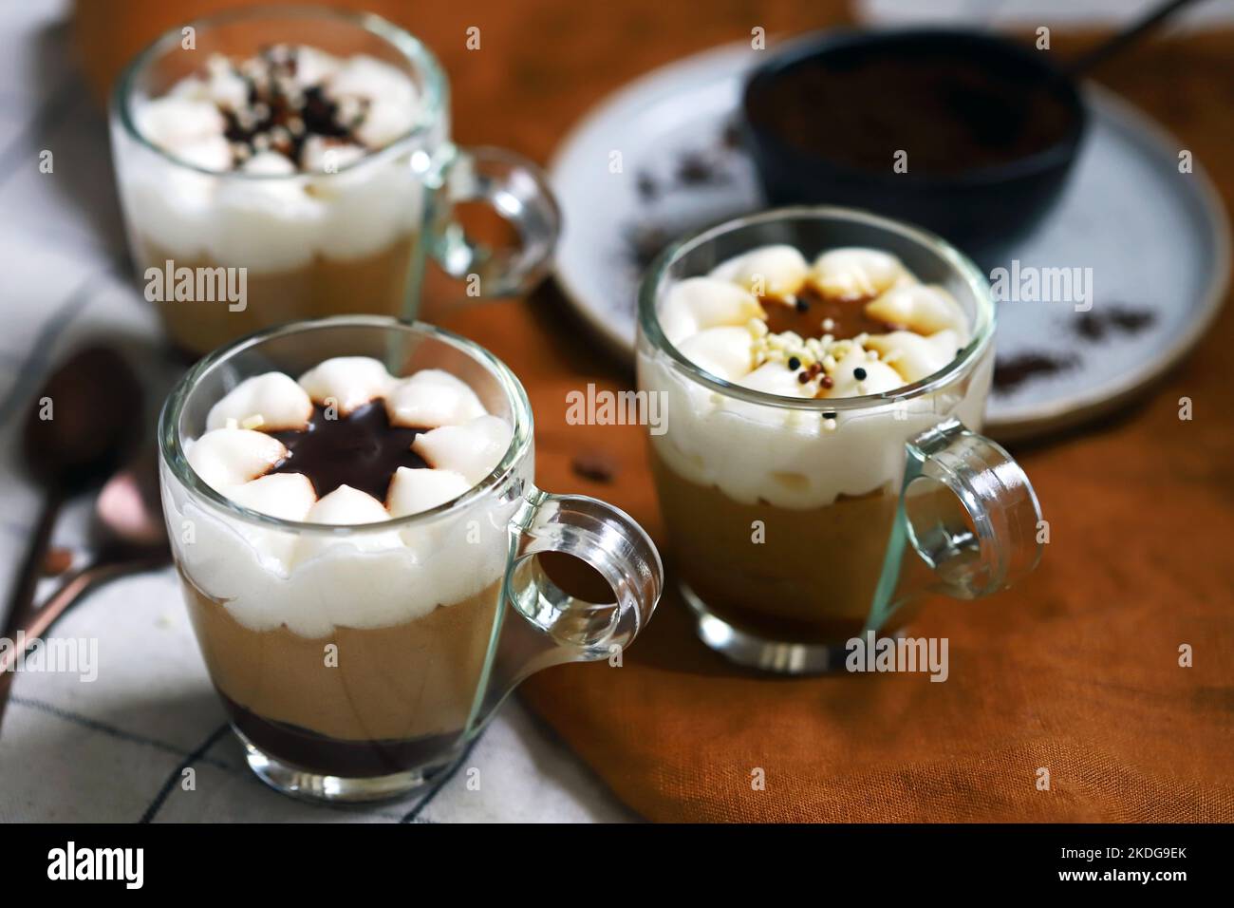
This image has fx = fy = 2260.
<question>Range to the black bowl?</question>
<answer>66 cm</answer>
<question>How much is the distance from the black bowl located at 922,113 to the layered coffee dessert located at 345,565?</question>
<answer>28 cm</answer>
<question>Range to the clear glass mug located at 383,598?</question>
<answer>47 cm</answer>
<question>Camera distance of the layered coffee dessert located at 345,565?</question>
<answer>46 cm</answer>
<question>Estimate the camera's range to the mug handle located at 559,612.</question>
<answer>50 cm</answer>
